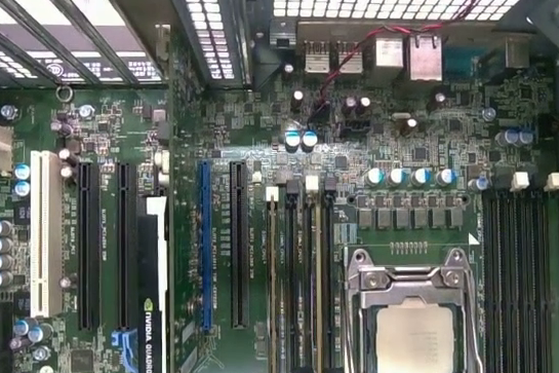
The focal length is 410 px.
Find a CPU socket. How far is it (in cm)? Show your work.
Position in the image: (412, 360)
Endpoints: (347, 335), (476, 335)
Size in pixels = 476 - 347 = 129 px
True size ≈ 7.3 cm
Distance = focal length · true size / size in pixels = 410 · 7.3 / 129 = 23.2 cm
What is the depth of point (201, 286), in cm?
20.5
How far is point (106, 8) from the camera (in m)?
0.150
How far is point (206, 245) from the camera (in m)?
0.224
